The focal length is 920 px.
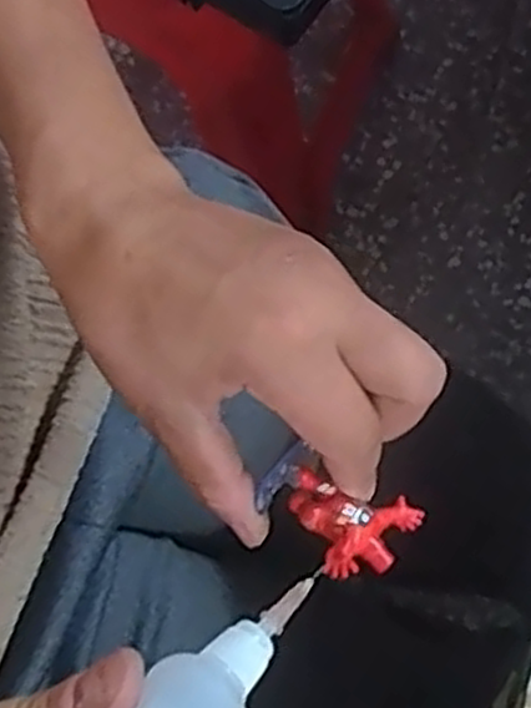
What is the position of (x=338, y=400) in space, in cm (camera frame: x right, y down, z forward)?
(2.3, 1.3, 27.8)

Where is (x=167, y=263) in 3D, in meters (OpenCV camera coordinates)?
(-0.028, -0.028, 0.279)

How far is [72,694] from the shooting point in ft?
0.766

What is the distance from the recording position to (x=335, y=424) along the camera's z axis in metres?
0.277

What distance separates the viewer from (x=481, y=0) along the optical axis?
3.701 feet

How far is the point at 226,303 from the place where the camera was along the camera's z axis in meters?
0.271

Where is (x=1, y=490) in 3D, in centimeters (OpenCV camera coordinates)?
(-10.5, 5.4, 39.6)

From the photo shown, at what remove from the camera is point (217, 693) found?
9.38 inches

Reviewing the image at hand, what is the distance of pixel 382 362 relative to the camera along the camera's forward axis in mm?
278

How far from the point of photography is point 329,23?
1.139m

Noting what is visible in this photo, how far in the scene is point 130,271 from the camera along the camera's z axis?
28.2 cm

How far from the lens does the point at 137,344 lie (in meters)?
0.285
